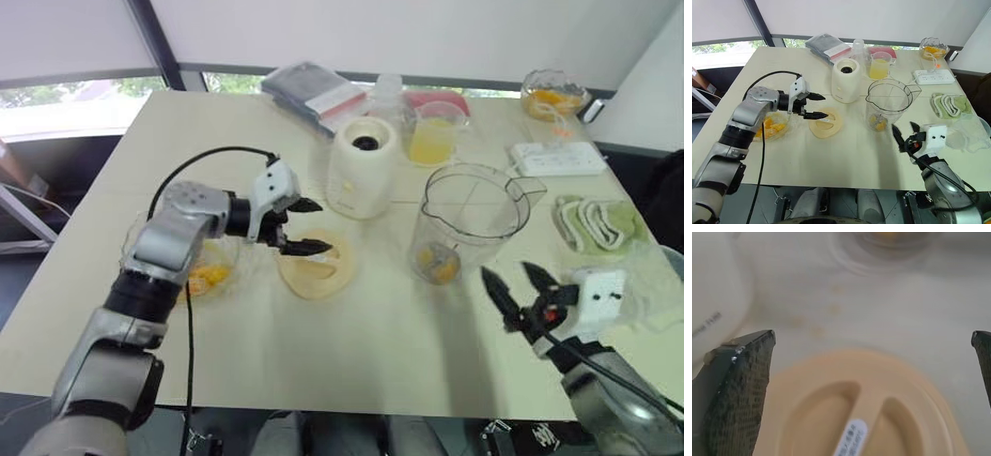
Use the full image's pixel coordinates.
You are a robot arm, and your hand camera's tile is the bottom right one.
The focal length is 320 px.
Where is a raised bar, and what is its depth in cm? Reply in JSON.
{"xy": [853, 444], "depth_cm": 17.7}
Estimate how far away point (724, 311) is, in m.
0.234
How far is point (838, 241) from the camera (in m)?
0.307
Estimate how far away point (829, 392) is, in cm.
20.3
